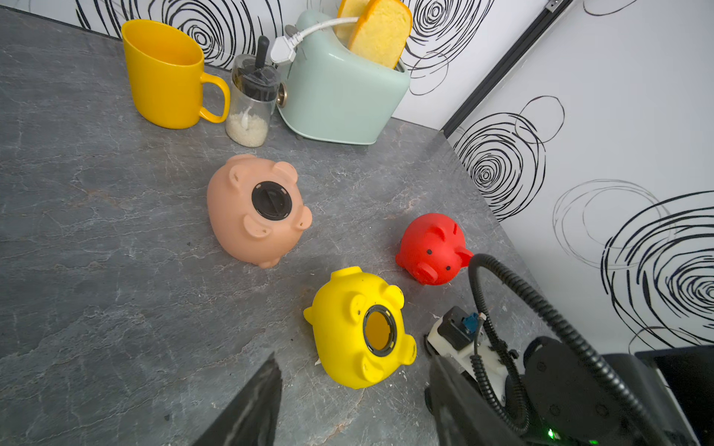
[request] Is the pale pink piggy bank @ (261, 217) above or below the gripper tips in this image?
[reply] In the image, the pale pink piggy bank @ (261, 217) is above the gripper tips.
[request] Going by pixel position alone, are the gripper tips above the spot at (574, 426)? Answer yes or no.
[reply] Yes.
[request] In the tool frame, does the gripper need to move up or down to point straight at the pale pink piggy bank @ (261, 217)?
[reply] It's down in the gripper's frame.
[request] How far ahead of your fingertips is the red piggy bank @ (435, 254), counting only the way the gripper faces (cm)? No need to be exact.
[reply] About 25 centimetres.
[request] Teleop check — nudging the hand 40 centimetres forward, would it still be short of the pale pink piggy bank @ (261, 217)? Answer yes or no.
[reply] no
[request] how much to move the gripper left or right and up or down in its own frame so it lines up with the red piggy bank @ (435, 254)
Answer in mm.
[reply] It's 121 millimetres to the right and 119 millimetres down in the gripper's frame.
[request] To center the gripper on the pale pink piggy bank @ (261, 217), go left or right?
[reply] Left, that's it.
